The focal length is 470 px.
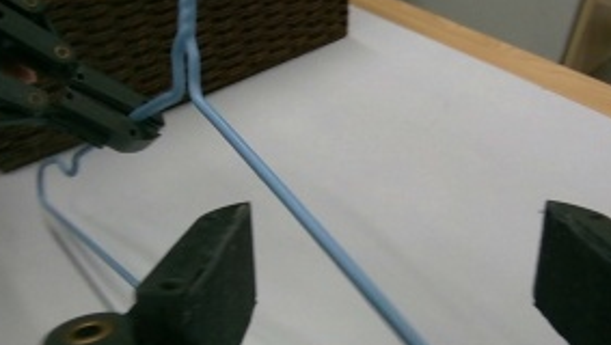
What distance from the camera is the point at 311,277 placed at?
300 millimetres

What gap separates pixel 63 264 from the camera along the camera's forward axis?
32.5cm

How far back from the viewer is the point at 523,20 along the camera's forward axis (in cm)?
146.3

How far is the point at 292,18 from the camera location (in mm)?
489

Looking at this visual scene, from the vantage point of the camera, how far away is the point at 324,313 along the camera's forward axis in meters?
0.279

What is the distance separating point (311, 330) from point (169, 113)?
0.266 metres

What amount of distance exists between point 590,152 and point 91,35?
0.409 m

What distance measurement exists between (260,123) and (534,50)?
53.39 inches

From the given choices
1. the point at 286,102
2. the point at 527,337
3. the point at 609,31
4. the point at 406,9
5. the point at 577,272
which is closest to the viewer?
the point at 577,272

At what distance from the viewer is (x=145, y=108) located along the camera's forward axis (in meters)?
0.219

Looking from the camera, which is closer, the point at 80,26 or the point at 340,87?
the point at 80,26

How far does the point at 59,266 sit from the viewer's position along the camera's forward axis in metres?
0.323

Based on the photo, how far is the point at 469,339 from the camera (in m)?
0.257

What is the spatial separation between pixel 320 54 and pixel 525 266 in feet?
1.068

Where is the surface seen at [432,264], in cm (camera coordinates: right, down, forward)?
(8.4, 6.0, 29.9)

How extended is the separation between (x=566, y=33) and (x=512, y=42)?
18.0cm

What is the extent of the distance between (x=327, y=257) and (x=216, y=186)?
11.2cm

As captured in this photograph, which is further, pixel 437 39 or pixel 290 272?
pixel 437 39

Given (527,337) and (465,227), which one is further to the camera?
(465,227)

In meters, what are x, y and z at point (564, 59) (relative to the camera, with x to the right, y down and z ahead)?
(0.814, -0.358, 1.418)

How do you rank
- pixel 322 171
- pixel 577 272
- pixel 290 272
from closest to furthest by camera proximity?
pixel 577 272 < pixel 290 272 < pixel 322 171

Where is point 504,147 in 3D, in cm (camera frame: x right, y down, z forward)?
(16.8, -2.1, 38.4)

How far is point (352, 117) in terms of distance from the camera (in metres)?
0.430
